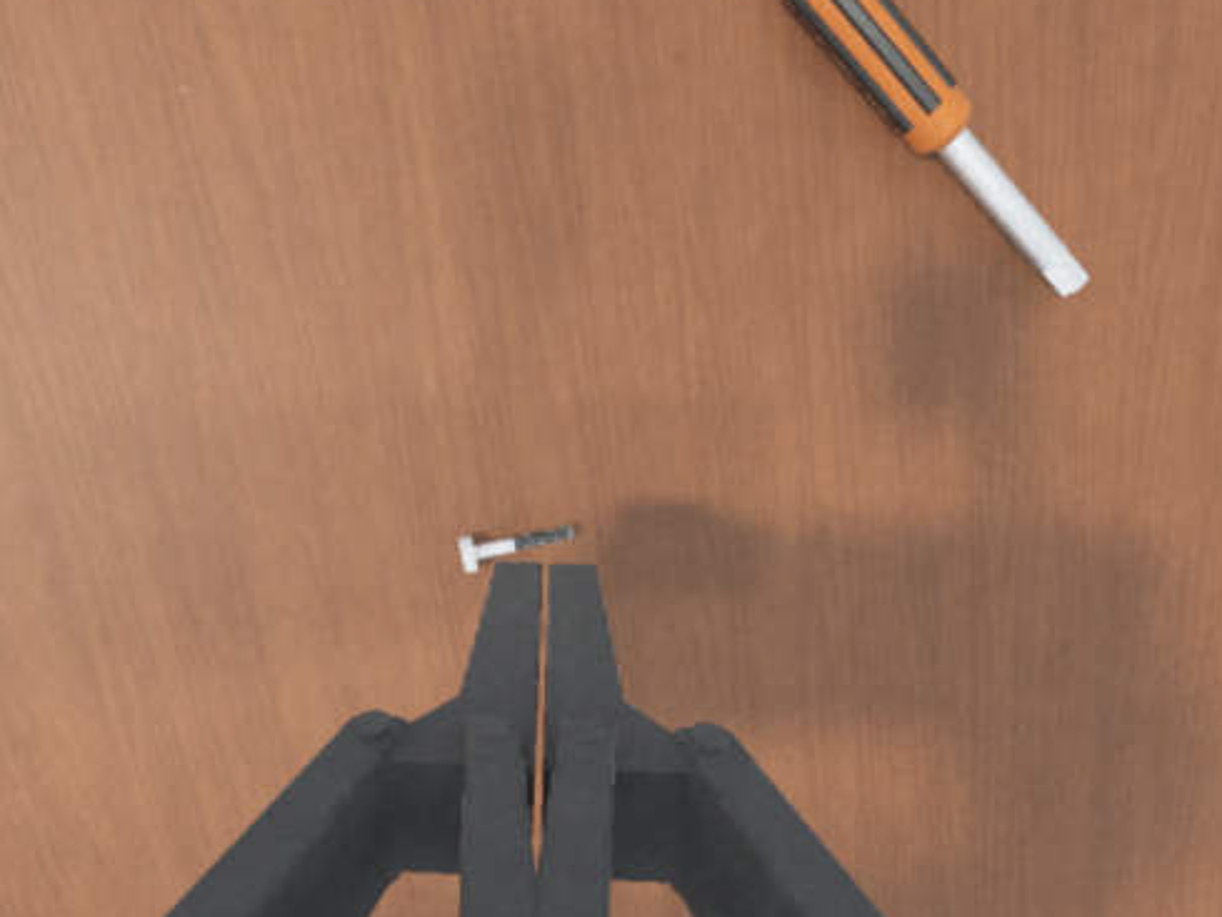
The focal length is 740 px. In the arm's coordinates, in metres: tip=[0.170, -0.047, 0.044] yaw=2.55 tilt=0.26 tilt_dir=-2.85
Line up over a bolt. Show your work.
Bolt: at (508, 545)
Going straight down, the gripper lands at: (508, 533)
Gap right in the image ≈ -0.001 m
Gap up in the image ≈ -0.002 m
Image right, in the arm's axes = (cos(yaw), sin(yaw)) = (cos(2.55), sin(2.55)) = (-0.830, 0.558)
Image up, in the arm's axes = (-sin(yaw), cos(yaw)) = (-0.558, -0.830)
Move = gap right × image right + gap up × image up = -0.001 × (-0.830, 0.558) + (-0.002) × (-0.558, -0.830) = (0.002, 0.001) m
New position = tip + move = (0.170, -0.047) + (0.002, 0.001) = (0.172, -0.046) m
Distance to move = √(0.002² + 0.001²) = 0.002 m
Lined up before moving (within 0.02 m)? 0.002 < 0.02, so yes
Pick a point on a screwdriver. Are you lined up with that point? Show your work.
Screwdriver: at (910, 91)
Going straight down, the gripper lands at: (508, 533)
Gap right in the image ≈ 0.093 m
Gap up in the image ≈ 0.112 m
Image right, in the arm's axes = (cos(yaw), sin(yaw)) = (cos(2.55), sin(2.55)) = (-0.830, 0.558)
Image up, in the arm's axes = (-sin(yaw), cos(yaw)) = (-0.558, -0.830)
Move = gap right × image right + gap up × image up = 0.093 × (-0.830, 0.558) + 0.112 × (-0.558, -0.830) = (-0.140, -0.041) m
New position = tip + move = (0.170, -0.047) + (-0.140, -0.041) = (0.030, -0.088) m
Distance to move = √((-0.140)² + (-0.041)²) = 0.146 m
Lined up (within 0.02 m)? 0.146 ≥ 0.02, so no
